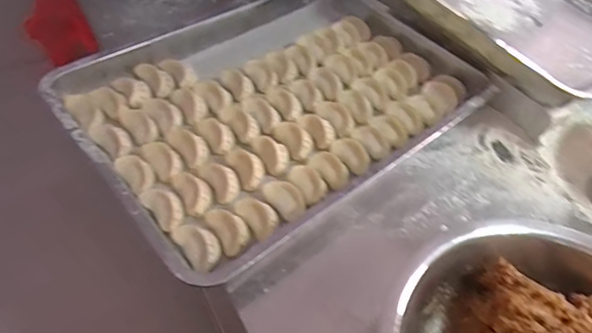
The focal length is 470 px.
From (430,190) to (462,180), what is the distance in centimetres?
4.7

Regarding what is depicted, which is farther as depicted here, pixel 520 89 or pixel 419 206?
pixel 520 89

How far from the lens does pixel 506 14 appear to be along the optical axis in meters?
0.781

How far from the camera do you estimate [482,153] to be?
0.604 meters

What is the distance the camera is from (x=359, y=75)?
64.5 centimetres

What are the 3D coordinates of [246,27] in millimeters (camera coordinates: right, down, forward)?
(-74, -208, 689)

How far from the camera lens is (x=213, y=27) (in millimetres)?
648

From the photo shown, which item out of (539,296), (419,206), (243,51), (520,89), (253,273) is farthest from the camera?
(243,51)

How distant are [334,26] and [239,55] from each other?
151 mm

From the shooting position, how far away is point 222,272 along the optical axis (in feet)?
1.322

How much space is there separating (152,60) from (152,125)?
127mm

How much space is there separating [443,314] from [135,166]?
34.2cm

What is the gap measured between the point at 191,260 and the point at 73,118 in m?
0.211

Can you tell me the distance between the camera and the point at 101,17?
0.894 m

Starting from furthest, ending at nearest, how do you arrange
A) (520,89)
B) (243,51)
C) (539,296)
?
1. (243,51)
2. (520,89)
3. (539,296)

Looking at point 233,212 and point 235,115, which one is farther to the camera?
point 235,115

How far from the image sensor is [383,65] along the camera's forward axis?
66.5cm

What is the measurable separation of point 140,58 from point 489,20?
523 millimetres

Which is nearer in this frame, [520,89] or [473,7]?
[520,89]

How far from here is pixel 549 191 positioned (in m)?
0.574

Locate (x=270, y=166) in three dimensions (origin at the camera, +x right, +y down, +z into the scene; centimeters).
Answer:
(-2.9, 0.0, 52.9)

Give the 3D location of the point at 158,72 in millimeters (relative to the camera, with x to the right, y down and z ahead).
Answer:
(-173, -118, 578)

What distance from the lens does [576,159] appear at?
24.18 inches
